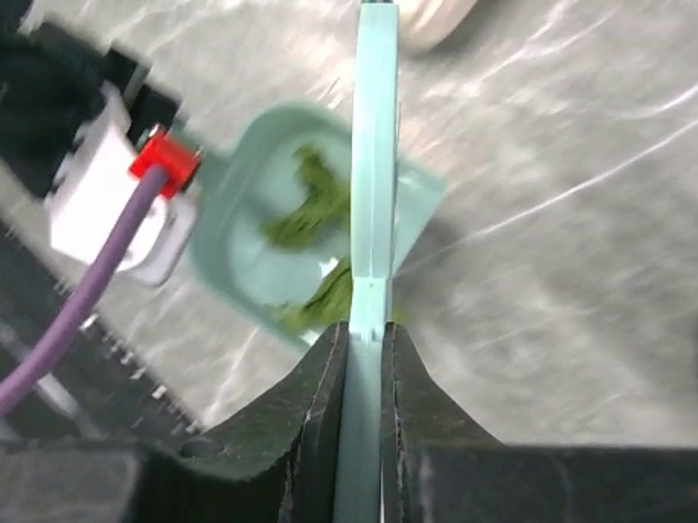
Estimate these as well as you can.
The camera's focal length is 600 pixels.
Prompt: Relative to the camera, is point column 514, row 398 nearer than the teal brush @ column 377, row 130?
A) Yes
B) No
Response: B

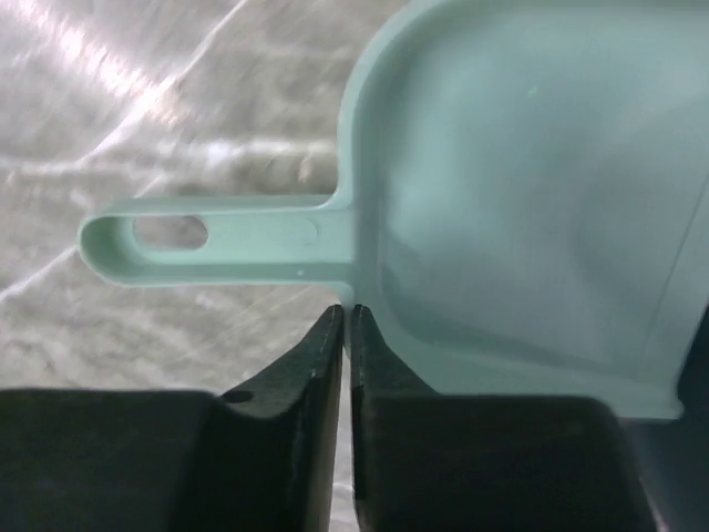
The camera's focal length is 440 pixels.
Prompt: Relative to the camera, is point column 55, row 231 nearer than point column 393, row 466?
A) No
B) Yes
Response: A

